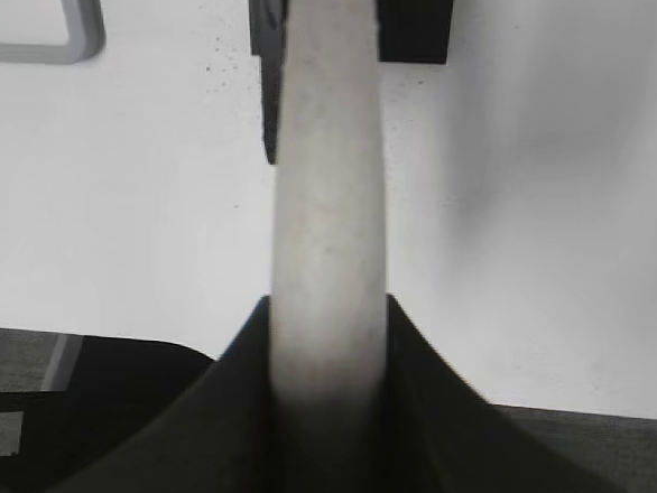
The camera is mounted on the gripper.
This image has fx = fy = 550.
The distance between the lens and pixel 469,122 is 23 centimeters.
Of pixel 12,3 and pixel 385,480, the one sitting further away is pixel 12,3.
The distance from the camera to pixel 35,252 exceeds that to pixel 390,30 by 8 centimeters.
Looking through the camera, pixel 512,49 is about 21 centimeters away.
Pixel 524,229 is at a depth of 25 centimeters.
